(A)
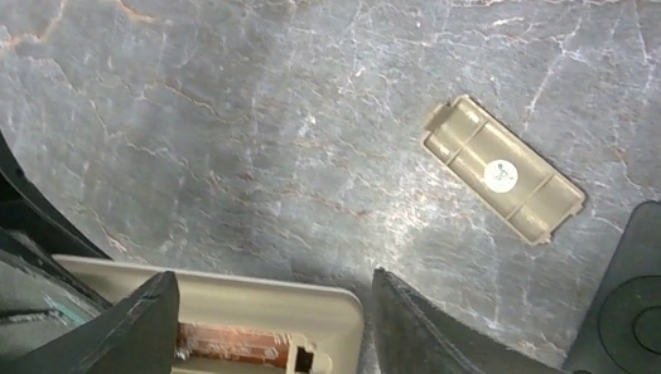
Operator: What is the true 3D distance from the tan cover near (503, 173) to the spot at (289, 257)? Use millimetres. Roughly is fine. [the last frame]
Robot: Somewhere around 97 millimetres.
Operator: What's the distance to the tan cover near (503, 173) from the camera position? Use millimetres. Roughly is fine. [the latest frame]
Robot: Around 200 millimetres.
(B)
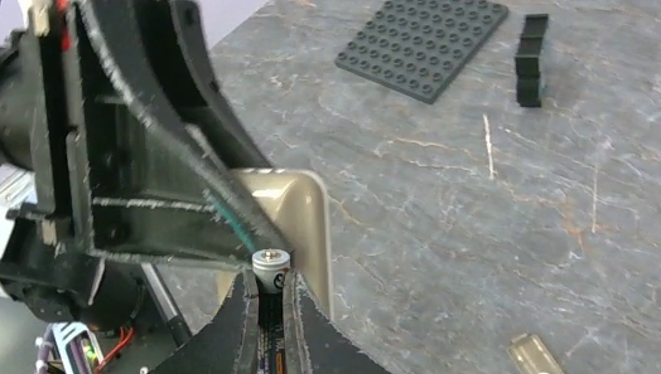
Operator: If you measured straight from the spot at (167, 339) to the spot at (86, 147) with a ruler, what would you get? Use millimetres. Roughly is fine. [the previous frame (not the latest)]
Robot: About 216 millimetres.
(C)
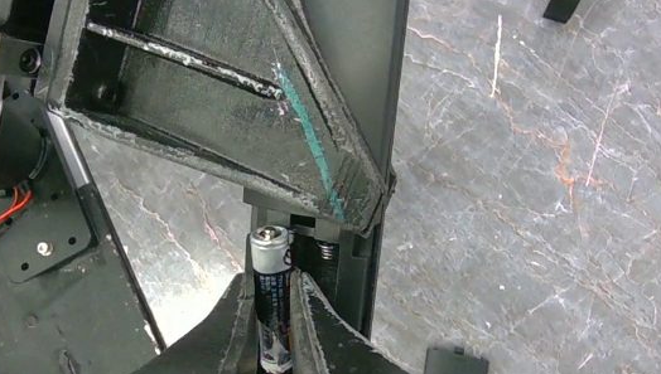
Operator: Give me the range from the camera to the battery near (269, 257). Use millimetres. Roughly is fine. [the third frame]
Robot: 133 millimetres, roughly.
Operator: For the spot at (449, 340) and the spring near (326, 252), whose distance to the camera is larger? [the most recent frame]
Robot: The spot at (449, 340) lies farther out.
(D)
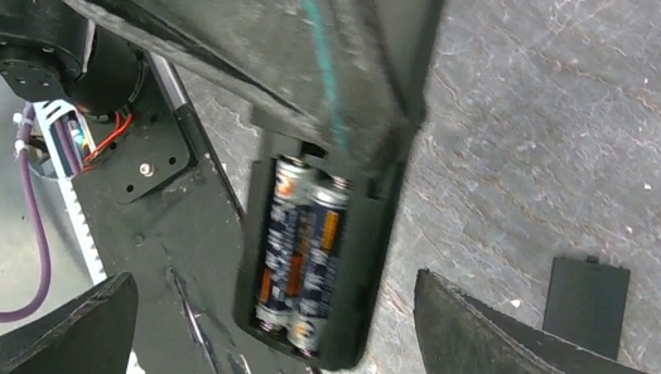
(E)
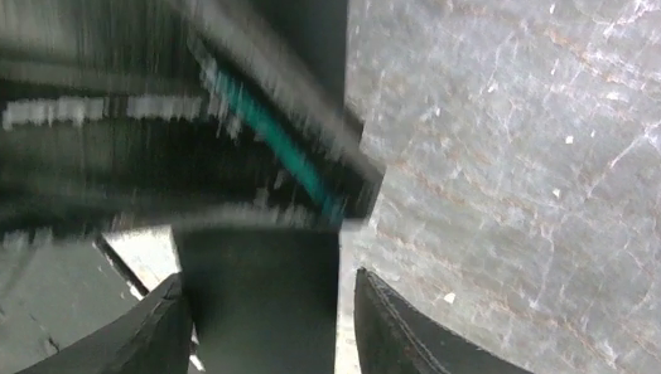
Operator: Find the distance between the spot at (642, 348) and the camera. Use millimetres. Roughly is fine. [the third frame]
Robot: It's 350 millimetres away.
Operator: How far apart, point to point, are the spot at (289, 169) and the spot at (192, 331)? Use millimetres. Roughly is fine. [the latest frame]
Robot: About 63 millimetres apart.
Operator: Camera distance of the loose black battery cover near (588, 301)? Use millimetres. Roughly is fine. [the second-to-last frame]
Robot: It's about 312 millimetres away.
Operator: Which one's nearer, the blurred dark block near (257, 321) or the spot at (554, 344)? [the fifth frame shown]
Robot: the blurred dark block near (257, 321)
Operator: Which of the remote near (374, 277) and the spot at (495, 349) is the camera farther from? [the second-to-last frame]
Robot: Looks like the remote near (374, 277).
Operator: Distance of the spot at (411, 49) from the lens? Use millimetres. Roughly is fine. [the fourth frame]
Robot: Its depth is about 110 millimetres.
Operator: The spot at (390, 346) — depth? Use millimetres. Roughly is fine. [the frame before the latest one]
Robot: Its depth is about 336 millimetres.
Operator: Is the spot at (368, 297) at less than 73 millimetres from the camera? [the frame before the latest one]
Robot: No.
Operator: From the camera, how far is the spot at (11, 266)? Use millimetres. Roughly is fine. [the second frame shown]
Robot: 387 millimetres or so.
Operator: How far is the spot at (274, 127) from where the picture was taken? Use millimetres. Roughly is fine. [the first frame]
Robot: I'd estimate 246 millimetres.
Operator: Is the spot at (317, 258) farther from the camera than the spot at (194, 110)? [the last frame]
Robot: Yes.
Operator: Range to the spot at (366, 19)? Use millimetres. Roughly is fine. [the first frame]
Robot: That's 225 millimetres.
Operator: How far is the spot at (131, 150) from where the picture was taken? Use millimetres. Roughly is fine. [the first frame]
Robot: 290 millimetres.
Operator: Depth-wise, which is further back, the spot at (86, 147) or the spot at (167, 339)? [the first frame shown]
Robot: The spot at (86, 147) is farther.
